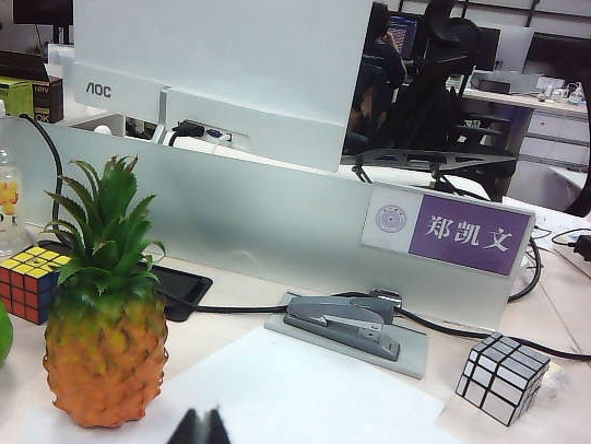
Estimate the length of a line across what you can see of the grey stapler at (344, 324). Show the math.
True size ≈ 5.3 cm
Opposite edges: (339, 341), (354, 298)
Apparent size = √((354 - 339)² + (341 - 298)²) = 46 px
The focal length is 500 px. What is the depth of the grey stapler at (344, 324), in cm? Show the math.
Distance = focal length · true size / apparent size = 500 · 5.3 / 46 = 57.6 cm
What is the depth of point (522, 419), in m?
0.493
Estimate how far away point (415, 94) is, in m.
1.478
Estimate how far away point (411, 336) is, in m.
0.596
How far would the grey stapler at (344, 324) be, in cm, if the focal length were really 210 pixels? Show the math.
Distance = focal length · true size / apparent size = 210 · 5.3 / 46 = 24.2 cm
